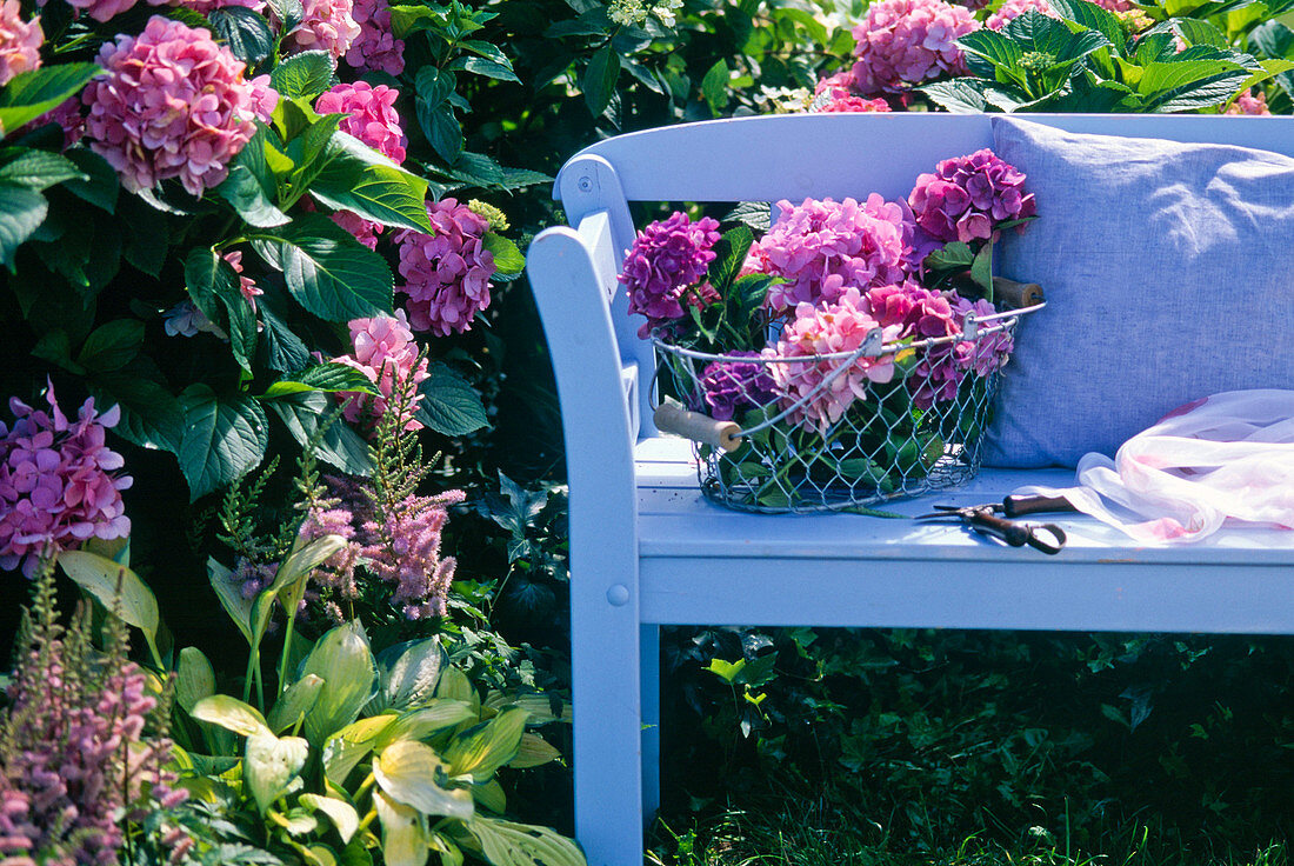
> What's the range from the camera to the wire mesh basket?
1.62 metres
